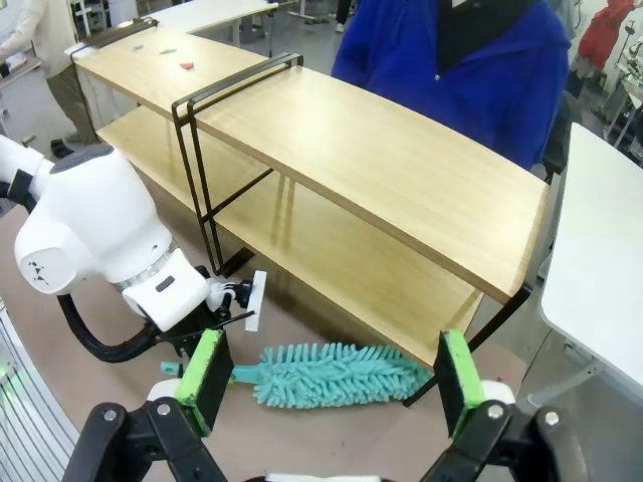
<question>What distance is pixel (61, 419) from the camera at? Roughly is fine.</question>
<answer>approx. 0.45 m</answer>
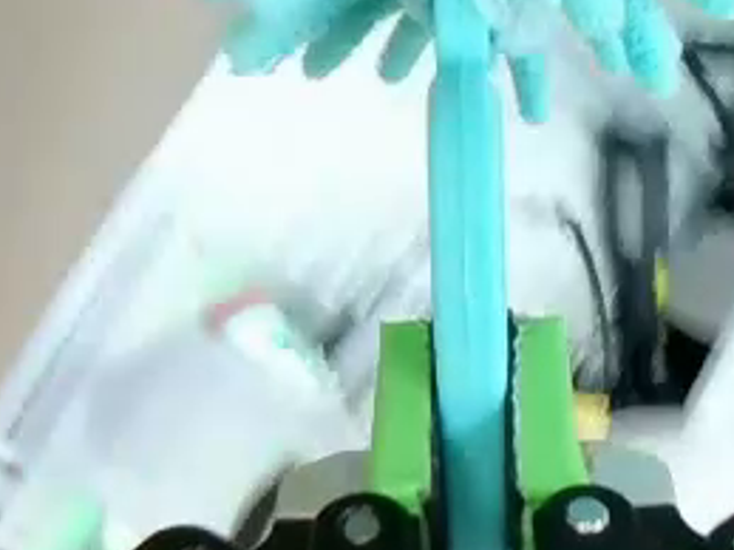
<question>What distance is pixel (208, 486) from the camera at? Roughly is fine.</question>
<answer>approx. 0.52 m</answer>
